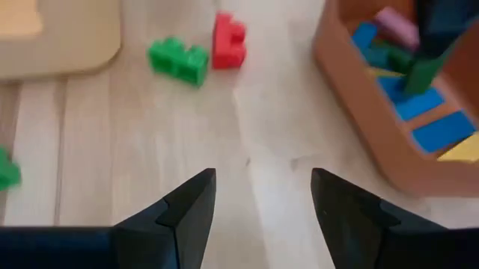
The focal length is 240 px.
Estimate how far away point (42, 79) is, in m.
0.280
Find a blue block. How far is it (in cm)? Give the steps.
Location: (444, 131)
Opposite edges: (439, 120), (449, 144)
Size in pixels = sqrt((449 - 439)**2 + (144 - 120)**2) = 26 px
Real size ~ 3.1 cm
Depth = focal length * real size / size in pixels = 240 * 3.1 / 26 = 28.6 cm
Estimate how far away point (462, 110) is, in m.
0.306
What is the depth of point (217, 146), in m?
0.267
